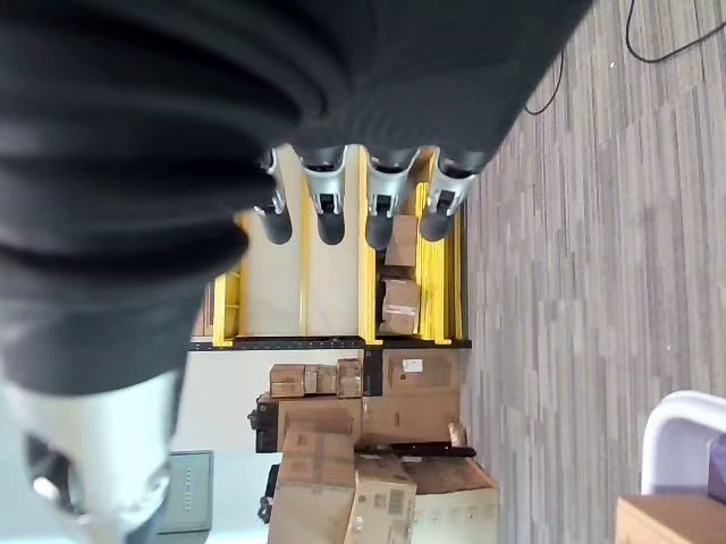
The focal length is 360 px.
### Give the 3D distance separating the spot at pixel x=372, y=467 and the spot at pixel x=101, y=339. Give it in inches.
About 70.9 inches.

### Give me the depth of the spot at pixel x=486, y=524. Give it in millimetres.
Somewhere near 1558 millimetres.

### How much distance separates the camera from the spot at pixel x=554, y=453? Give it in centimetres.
It's 126.3 centimetres away.

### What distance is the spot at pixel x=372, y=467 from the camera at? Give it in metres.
The camera is 1.661 metres from the spot at pixel x=372, y=467.

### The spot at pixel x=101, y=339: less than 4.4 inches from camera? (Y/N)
Y

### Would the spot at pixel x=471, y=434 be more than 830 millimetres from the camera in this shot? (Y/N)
Y

